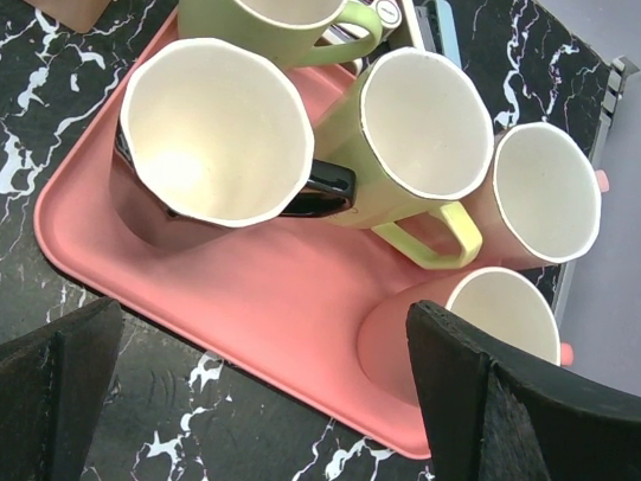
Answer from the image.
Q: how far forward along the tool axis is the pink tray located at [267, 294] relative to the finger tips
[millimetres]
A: Something like 107 mm.
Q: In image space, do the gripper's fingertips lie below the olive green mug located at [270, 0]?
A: Yes.
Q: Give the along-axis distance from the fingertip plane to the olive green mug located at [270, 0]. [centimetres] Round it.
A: Close to 24 cm.
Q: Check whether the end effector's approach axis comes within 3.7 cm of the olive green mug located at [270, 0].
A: yes
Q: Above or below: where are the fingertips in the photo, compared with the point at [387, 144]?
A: In the photo, the fingertips are below the point at [387, 144].
